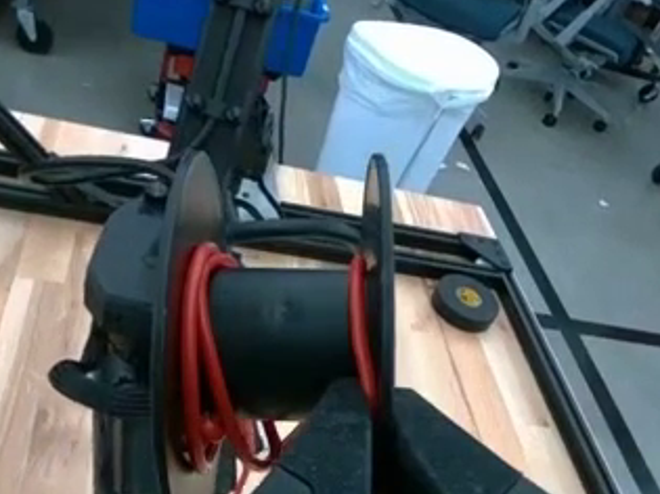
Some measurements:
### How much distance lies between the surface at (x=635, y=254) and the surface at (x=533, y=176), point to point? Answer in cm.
54.8 centimetres

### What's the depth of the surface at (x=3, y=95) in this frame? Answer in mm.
2133 millimetres

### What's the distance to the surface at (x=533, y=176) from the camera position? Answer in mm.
3030 millimetres

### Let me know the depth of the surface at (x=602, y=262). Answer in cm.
261.8 centimetres

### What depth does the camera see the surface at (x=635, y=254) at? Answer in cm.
276.4 centimetres

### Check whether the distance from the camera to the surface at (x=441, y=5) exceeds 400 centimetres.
no

